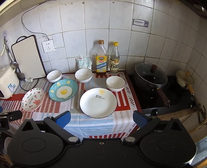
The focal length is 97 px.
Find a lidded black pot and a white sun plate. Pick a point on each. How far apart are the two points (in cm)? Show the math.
Lidded black pot: pixel (150, 77), depth ≈ 54.2 cm
White sun plate: pixel (98, 103), depth ≈ 53.7 cm
Difference in the image plane ≈ 35.4 cm
Depth difference = 54.2 - 53.7 = 0.5 cm
Straight-line distance = √(difference in the image plane² + depth difference²) = √(35.4² + 0.5²) = 35.4 cm
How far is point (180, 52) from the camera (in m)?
0.63
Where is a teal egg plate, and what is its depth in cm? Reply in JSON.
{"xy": [63, 90], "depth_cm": 60.0}
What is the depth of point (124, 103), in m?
0.54
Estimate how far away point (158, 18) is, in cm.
44.5
